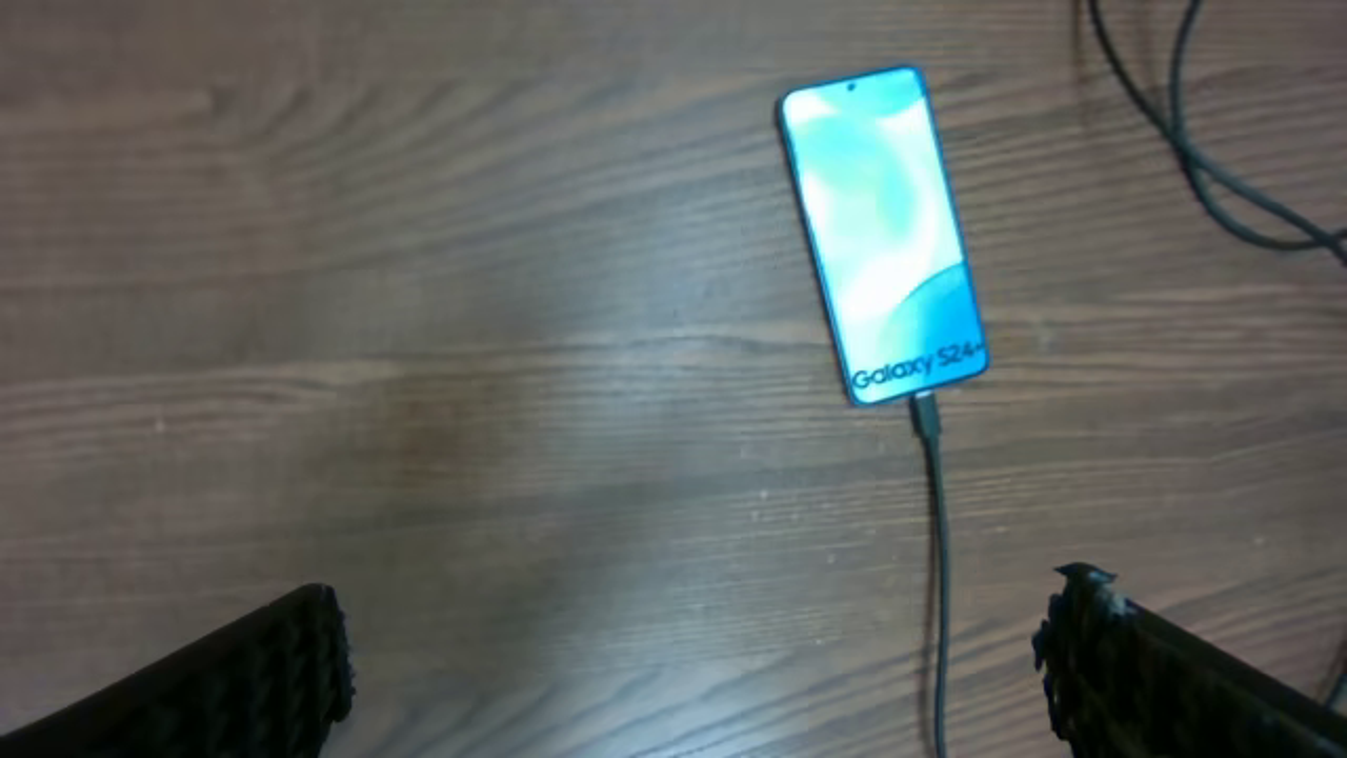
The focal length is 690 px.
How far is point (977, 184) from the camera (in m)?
0.351
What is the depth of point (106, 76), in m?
0.291
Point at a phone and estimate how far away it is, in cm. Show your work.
Pixel: (857, 123)
Edges: (846, 79), (922, 390)
Size in pixels = sqrt((922 - 846)^2 + (390 - 79)^2) = 320 px
Actual size: about 15.6 cm
Distance from the camera = focal length * actual size / size in pixels = 690 * 15.6 / 320 = 33.6 cm
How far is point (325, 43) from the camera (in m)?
0.304
